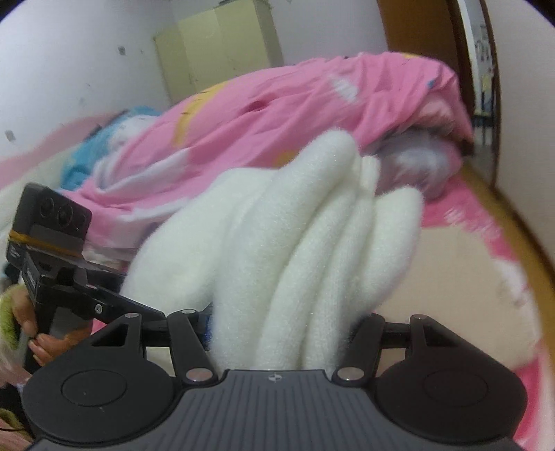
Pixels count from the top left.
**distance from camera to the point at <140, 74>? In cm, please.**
~168.5 cm

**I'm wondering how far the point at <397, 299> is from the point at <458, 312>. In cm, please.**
~8.5 cm

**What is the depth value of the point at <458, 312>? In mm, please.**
~249 mm

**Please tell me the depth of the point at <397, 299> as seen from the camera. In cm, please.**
~29.8 cm

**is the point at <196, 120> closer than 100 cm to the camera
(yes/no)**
Yes

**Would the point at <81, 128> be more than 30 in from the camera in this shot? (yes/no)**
Yes

